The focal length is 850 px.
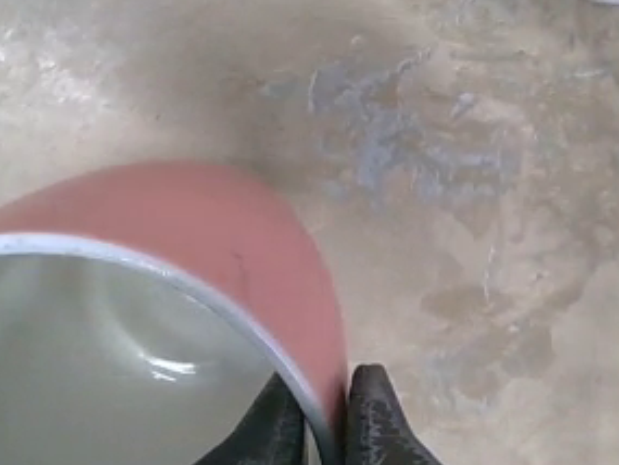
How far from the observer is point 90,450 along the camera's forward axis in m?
0.174

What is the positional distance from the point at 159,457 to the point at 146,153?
0.299 feet

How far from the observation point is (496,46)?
24.8 cm

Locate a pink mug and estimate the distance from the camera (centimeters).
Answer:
[177,237], 12.4 centimeters

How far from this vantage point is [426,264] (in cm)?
25.5

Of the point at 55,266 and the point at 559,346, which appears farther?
the point at 559,346

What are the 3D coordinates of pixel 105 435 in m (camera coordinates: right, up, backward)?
(-0.042, -0.042, -0.177)

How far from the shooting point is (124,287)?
0.189 m

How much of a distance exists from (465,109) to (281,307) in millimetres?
141

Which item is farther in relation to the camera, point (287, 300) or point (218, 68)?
point (218, 68)

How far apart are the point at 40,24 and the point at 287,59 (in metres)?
0.066

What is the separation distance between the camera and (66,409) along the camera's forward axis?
0.175 meters

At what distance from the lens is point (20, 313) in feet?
0.550

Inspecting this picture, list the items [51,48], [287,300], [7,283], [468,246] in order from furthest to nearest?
[468,246] > [51,48] > [7,283] > [287,300]

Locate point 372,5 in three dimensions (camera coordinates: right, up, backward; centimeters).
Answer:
(1.8, 6.5, -24.0)

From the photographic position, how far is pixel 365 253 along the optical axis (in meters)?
0.252

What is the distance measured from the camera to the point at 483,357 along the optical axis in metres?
0.263
